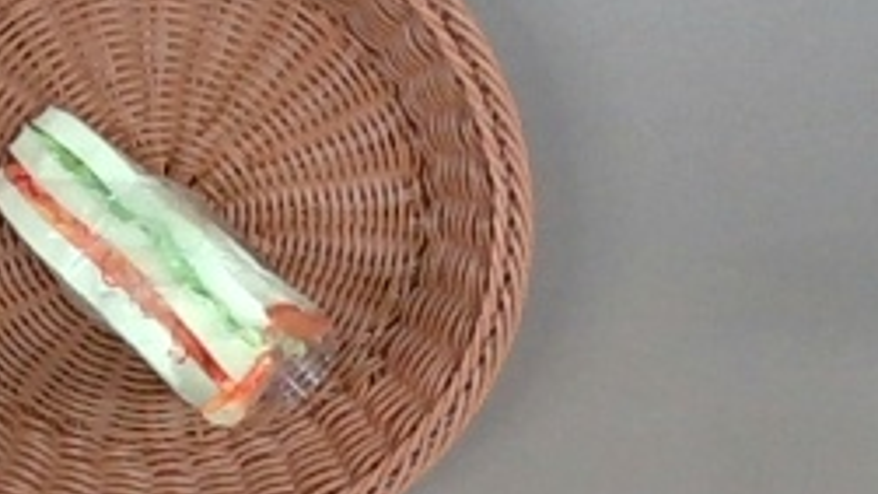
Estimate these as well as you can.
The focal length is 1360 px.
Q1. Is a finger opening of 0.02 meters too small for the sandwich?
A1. yes

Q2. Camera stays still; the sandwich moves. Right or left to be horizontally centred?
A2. right

